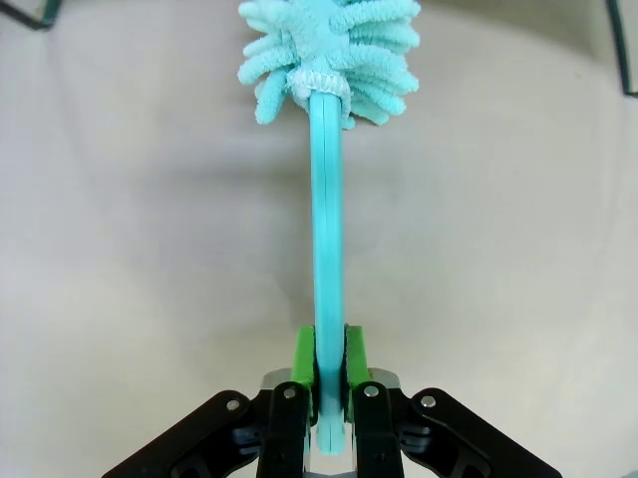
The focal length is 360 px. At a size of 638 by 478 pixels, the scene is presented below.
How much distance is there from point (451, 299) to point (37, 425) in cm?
30.3

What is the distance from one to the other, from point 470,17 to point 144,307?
248 mm

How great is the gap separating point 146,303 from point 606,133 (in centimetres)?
31.4

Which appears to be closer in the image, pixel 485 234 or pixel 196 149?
pixel 196 149

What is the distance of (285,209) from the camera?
177mm

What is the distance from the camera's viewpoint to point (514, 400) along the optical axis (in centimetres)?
21.1

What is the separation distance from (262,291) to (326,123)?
9.6cm

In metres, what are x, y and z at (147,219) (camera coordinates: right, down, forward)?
(-0.091, -0.013, 0.171)

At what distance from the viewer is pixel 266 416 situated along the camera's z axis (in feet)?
0.333

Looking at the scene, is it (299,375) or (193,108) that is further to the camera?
(193,108)

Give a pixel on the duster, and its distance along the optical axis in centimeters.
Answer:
(329, 180), 12.2 centimeters

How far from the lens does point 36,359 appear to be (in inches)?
6.90

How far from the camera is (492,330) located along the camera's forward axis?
0.200 m

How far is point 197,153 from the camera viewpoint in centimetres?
16.8

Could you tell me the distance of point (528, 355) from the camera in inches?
8.12

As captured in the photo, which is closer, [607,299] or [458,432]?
[458,432]

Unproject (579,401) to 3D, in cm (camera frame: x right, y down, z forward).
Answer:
(20.7, 12.7, 22.1)

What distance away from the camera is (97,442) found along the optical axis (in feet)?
0.617
